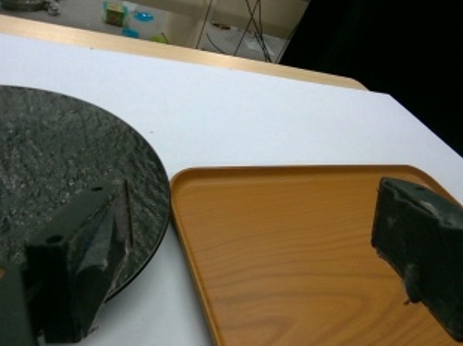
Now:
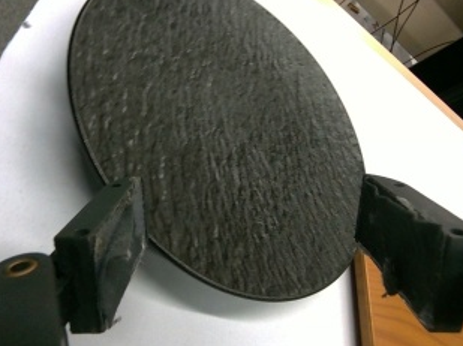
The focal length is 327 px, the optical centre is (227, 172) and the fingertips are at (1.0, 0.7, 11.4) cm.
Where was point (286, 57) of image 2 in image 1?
[56, 114]
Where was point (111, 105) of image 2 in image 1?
out of view
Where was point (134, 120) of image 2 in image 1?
out of view
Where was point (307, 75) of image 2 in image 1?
[85, 118]
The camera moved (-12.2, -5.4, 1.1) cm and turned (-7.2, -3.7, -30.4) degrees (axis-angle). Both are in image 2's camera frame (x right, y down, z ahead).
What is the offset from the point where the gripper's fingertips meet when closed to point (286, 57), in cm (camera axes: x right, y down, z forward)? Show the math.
Match in image 1: (56, 114)
Lens distortion: small
With the camera's turn undone = (56, 114) rotated by (7.2, 3.7, 30.4) degrees = (138, -1)
Shift in x = 138 - 286 = -148 px
Pixels from centre = 138 - 227 = -89 px
Depth = (focal length * move right - pixels from centre * move ahead) / shift = (327 * (-12.2) - (-89) * 1.1) / (-148) = (-3989.4 - (-97.9)) / (-148) = -3891.5 / (-148) = 26.3 cm
Right of the camera = (x - centre x) * depth / focal length = (286 - 227) * 26.3 / 327 = 4.7 cm
Down from the camera = (y - centre y) * depth / focal length = (57 - 172) * 26.3 / 327 = -9.2 cm
Offset = (right, down, depth) - fingertips = (4.7, -9.2, 26.3) - (1.0, 0.7, 11.4) = (3.7, -9.9, 14.9) cm
Would the fingertips close on that exact spot? no
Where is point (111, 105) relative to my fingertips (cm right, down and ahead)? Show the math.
Match in image 1: out of view, so can't triangulate
Depth by eye: about 15.7 cm
Right of the camera = (x - centre x) * depth / focal length = (111 - 227) * 15.7 / 327 = -5.6 cm
Down from the camera = (y - centre y) * depth / focal length = (105 - 172) * 15.7 / 327 = -3.2 cm
Offset = (right, down, depth) - fingertips = (-5.6, -3.2, 15.7) - (1.0, 0.7, 11.4) = (-6.6, -3.9, 4.3) cm
Would the fingertips close on that exact spot? no
